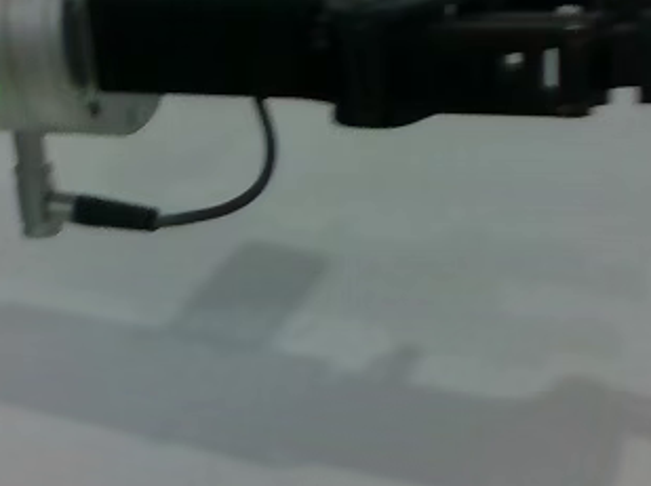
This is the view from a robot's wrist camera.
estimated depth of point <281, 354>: 465 mm
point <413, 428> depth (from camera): 429 mm
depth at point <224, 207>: 561 mm
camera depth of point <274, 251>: 534 mm
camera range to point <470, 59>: 277 mm
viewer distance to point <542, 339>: 477 mm
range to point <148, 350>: 466 mm
